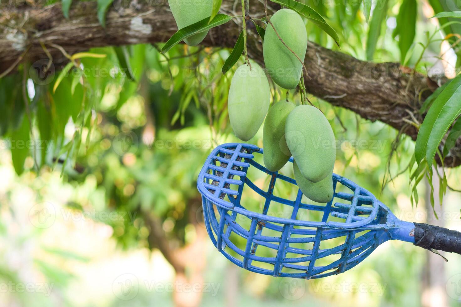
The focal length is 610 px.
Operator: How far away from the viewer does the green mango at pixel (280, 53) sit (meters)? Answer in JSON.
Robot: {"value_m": 0.812}
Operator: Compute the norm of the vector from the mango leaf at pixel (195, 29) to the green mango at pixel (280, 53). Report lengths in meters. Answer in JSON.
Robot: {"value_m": 0.116}
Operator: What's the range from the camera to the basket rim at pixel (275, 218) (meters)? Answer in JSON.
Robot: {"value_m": 0.769}
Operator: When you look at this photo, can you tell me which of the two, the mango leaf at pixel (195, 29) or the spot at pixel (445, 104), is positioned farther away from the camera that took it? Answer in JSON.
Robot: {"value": "spot at pixel (445, 104)"}
